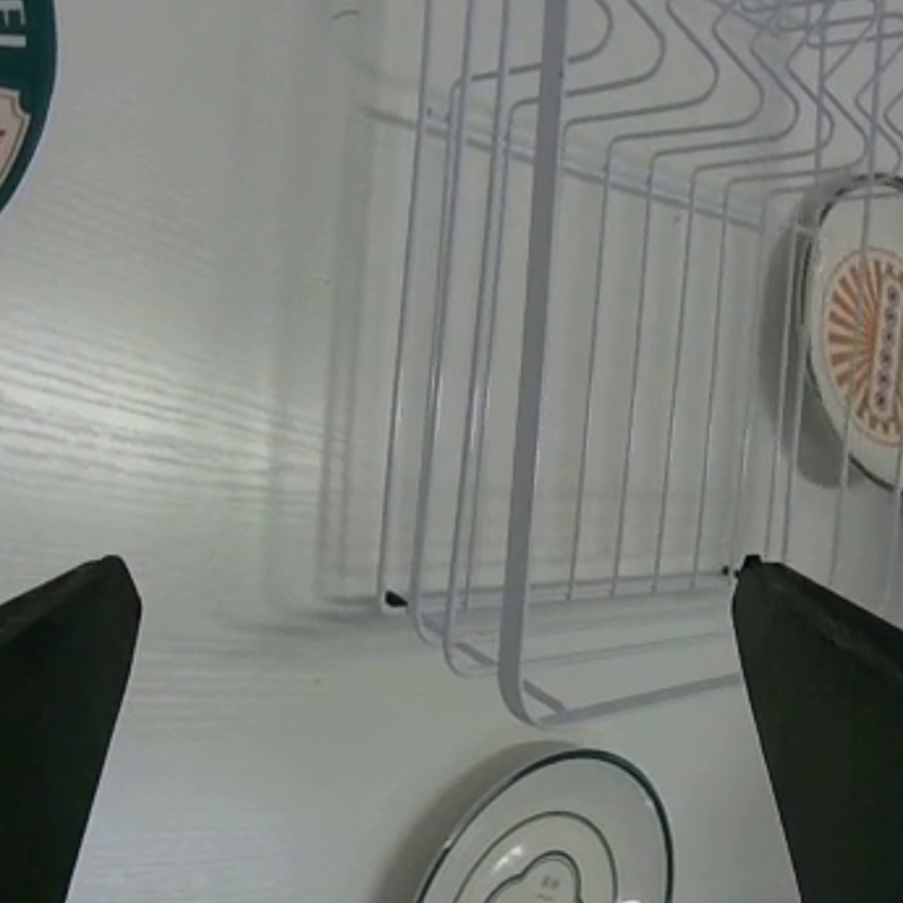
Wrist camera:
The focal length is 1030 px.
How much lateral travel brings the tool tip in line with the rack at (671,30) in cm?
10.9 centimeters to the right.
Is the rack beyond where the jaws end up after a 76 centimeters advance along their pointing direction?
No.
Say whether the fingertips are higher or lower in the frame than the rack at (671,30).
Lower.
